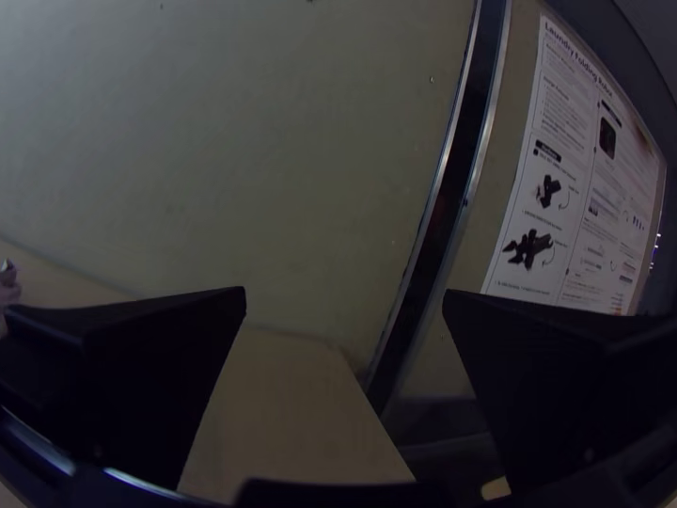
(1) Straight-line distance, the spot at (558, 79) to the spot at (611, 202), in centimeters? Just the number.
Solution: 51.6
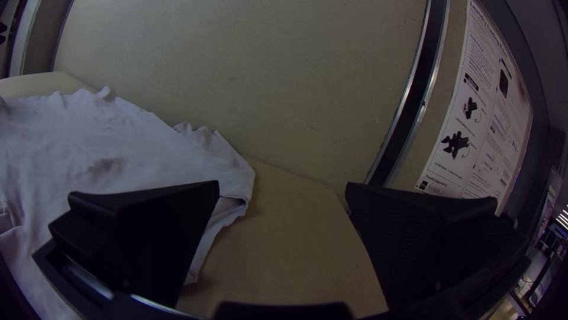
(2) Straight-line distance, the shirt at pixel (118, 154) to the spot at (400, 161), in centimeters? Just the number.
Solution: 75.3
